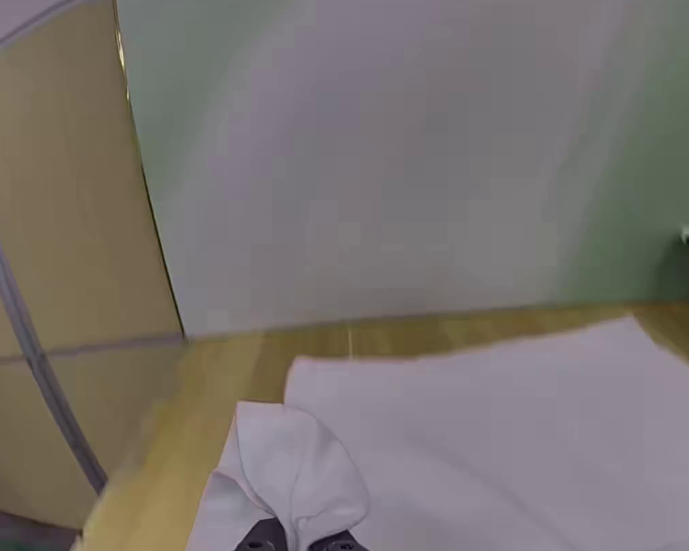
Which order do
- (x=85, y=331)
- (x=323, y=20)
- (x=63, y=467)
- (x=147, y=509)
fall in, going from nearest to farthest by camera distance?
(x=147, y=509) < (x=323, y=20) < (x=85, y=331) < (x=63, y=467)

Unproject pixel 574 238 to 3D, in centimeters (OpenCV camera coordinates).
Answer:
(39.0, -7.9, 60.0)

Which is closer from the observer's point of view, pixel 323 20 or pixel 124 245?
pixel 323 20

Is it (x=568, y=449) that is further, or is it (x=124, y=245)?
(x=124, y=245)

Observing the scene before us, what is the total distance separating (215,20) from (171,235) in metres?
0.352

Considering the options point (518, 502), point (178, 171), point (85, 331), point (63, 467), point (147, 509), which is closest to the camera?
point (518, 502)

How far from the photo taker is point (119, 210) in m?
0.577

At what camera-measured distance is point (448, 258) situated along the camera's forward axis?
0.612 metres

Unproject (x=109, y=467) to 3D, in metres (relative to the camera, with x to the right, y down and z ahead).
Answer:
(-0.576, 0.453, 0.749)

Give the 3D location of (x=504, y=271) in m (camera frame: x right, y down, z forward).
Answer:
(0.264, -0.015, 0.618)

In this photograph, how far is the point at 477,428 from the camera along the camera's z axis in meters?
0.345

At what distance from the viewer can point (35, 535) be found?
84.9 centimetres

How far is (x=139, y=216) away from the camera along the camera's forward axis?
58.2 cm

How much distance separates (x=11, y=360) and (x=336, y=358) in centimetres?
76.4

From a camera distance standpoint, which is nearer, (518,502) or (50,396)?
(518,502)

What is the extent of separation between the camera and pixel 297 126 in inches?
21.71

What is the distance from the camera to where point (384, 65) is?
0.528 m

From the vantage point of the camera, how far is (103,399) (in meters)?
0.688

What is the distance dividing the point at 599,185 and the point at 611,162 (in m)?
0.049

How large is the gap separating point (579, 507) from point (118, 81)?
79.4 centimetres

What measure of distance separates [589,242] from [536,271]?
116 mm

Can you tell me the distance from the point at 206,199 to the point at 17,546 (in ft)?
4.664

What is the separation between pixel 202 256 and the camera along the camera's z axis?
1.977 ft
